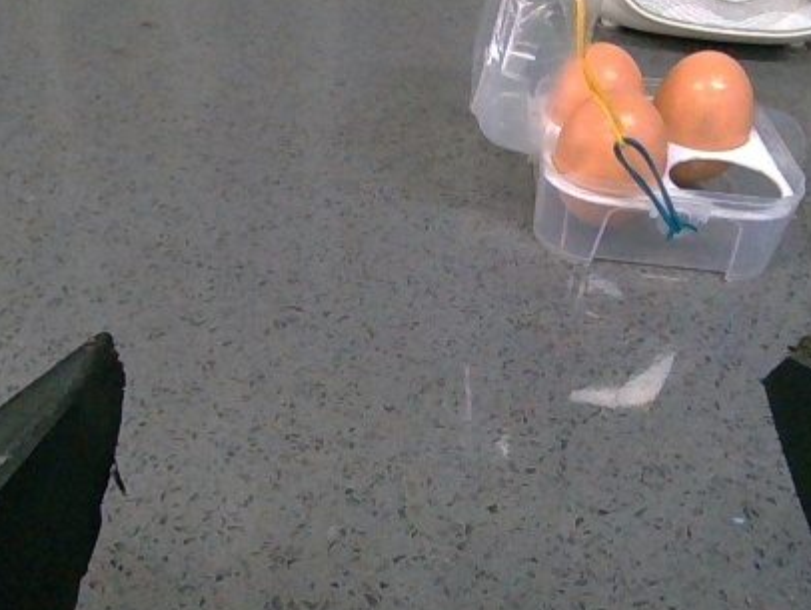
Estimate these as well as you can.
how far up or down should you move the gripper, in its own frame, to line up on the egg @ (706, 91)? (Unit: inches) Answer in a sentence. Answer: It's 2.2 inches down in the gripper's frame.
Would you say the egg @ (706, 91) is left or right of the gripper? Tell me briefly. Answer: Hmm, right.
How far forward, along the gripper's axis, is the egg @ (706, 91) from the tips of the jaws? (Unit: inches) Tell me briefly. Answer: Approximately 9.1 inches.
